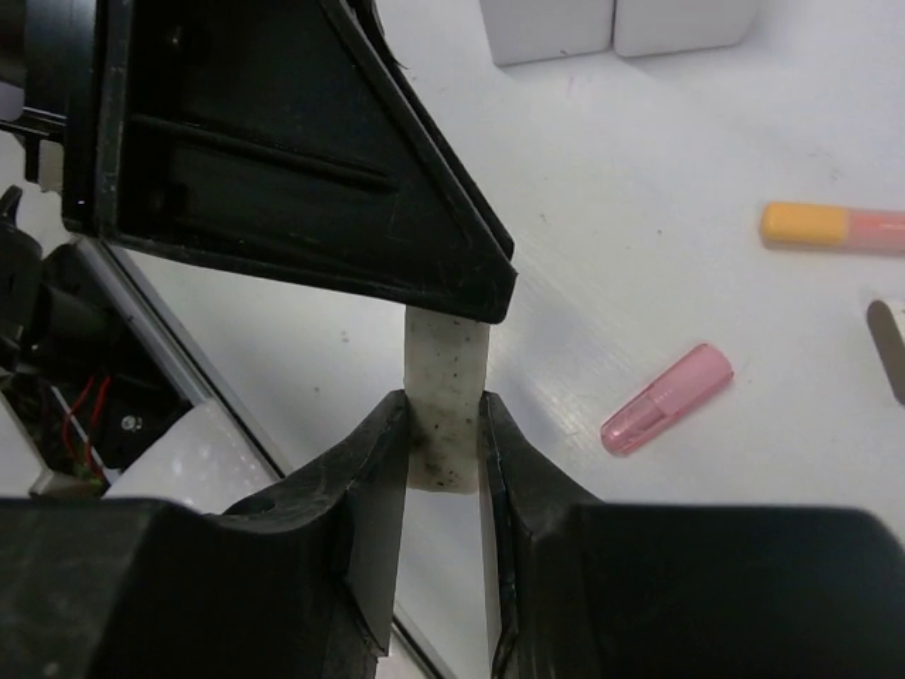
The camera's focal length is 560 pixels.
- Longest side of the pink marker — how long (centimetres)? Reply in plain English.
- 8.5 centimeters end to end.
- Tell me if the pink marker would slide into a 4 centimeters opening without touching the sides. Return a boolean.
- true
